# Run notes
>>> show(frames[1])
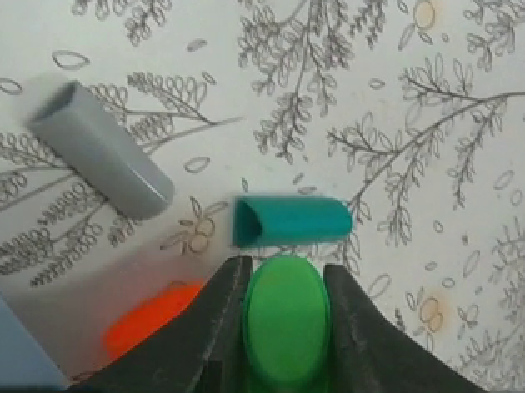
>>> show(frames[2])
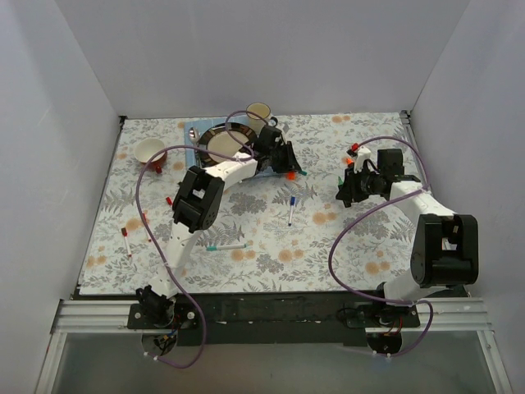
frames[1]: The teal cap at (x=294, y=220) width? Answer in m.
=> Just about 0.013 metres.
